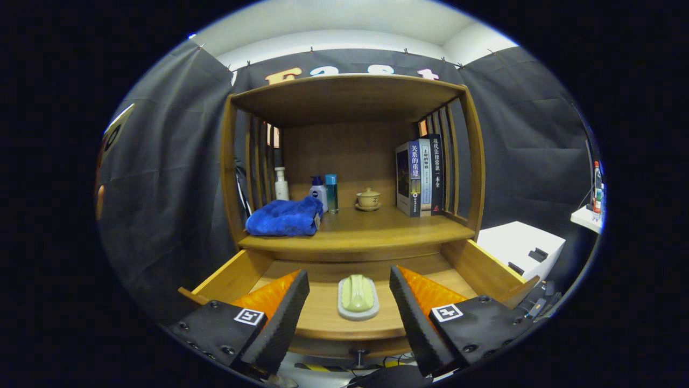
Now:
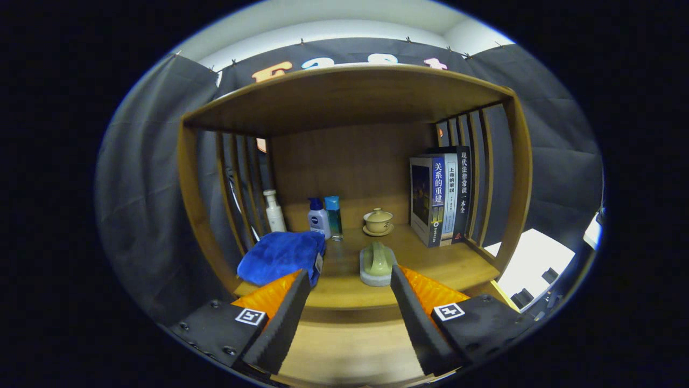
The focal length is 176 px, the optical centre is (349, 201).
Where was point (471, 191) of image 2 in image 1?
[443, 170]
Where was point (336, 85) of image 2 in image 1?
[340, 88]
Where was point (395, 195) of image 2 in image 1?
[384, 179]
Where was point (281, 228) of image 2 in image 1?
[285, 198]
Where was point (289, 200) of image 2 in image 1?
[295, 180]
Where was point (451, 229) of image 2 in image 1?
[429, 201]
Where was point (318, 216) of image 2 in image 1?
[318, 190]
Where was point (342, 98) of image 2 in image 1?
[343, 98]
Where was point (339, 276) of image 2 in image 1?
[333, 230]
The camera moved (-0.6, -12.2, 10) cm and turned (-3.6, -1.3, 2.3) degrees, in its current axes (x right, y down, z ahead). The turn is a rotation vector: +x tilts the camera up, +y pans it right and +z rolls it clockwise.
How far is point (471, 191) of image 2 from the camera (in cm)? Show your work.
Match in image 1: (443, 170)
Lens distortion: too large to triangulate
Depth ~ 35.2 cm
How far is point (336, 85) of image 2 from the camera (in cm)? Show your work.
Match in image 1: (340, 88)
Lens distortion: too large to triangulate
Depth ~ 21.7 cm
